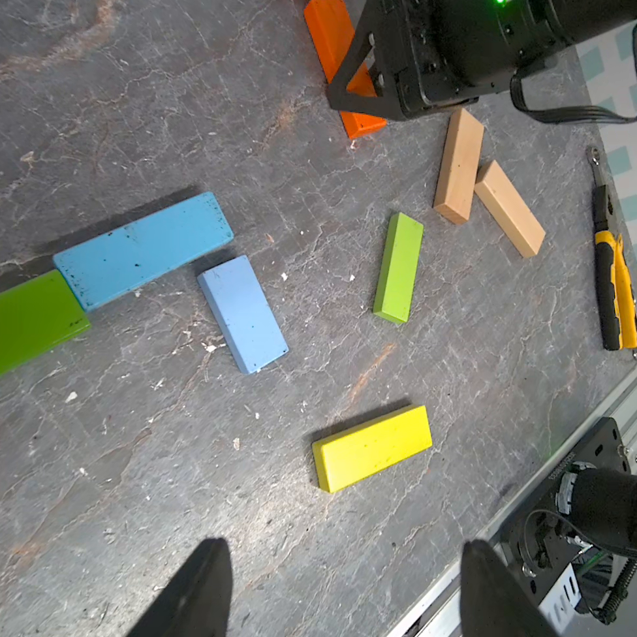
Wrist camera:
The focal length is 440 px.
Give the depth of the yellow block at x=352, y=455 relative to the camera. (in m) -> From the lens, the yellow block at x=352, y=455 is about 0.279 meters away.
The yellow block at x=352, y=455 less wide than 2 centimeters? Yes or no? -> no
